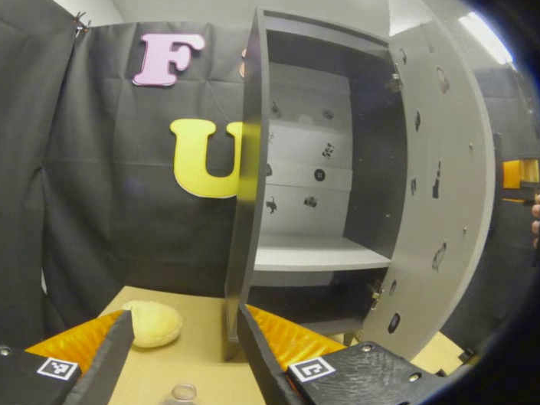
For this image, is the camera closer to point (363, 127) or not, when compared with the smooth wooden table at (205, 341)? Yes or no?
No.
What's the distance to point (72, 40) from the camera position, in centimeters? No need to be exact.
64 cm.
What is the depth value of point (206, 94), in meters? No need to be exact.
0.87 m.
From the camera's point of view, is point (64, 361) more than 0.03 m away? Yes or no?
Yes.
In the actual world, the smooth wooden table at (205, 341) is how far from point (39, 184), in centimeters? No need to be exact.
88 cm.
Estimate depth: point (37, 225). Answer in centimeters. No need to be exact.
59 cm.
